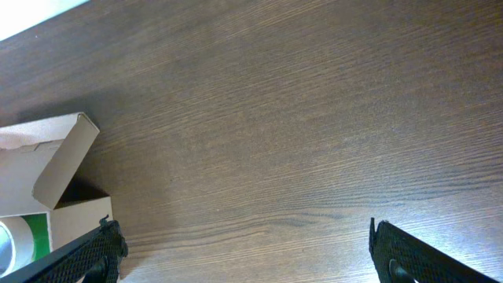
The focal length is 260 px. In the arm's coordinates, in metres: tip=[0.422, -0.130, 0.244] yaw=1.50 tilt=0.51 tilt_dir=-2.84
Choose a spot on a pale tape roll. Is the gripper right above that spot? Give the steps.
Pale tape roll: at (16, 237)
Where the gripper would land: (287, 174)
Offset right in the picture ≈ -0.363 m
Offset up in the picture ≈ -0.090 m
Picture right, in the arm's axes = (cos(yaw), sin(yaw)) = (cos(1.50), sin(1.50)) = (0.071, 0.997)
Picture up, in the arm's axes = (-sin(yaw), cos(yaw)) = (-0.997, 0.071)
Move = offset right × picture right + offset up × picture up = -0.363 × (0.071, 0.997) + (-0.090) × (-0.997, 0.071) = (0.064, -0.368) m
Target = tip + move = (0.422, -0.130) + (0.064, -0.368) = (0.486, -0.498) m
Length of the move = √(0.064² + (-0.368)²) = 0.374 m
Lined up (within 0.02 m)? 0.374 ≥ 0.02, so no
